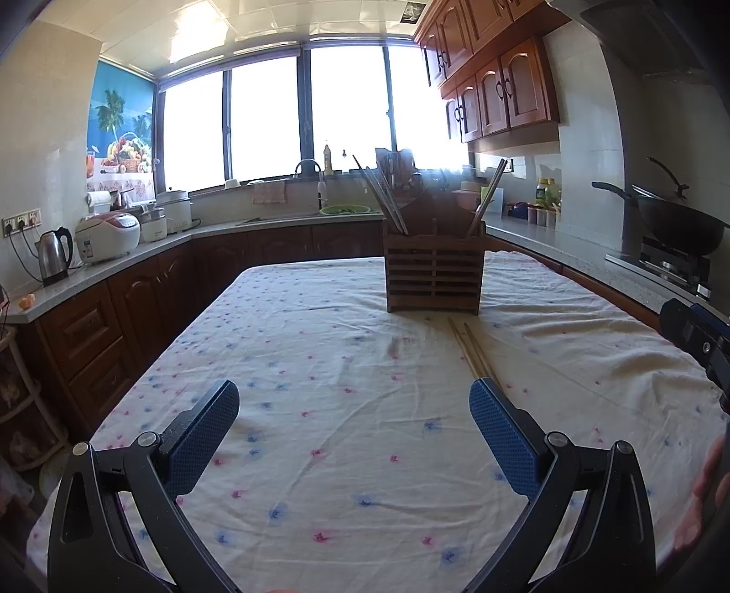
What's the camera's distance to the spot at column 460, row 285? Somewhere near 38.8 cm.
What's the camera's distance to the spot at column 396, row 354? Somewhere near 31.3 cm.
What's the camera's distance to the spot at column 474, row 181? Somewhere near 188.5 cm.
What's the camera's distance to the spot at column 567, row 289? Somewhere near 45.5 cm.
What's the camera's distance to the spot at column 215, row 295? Somewhere near 154.0 cm.
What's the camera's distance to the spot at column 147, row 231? Somewhere near 129.7 cm.
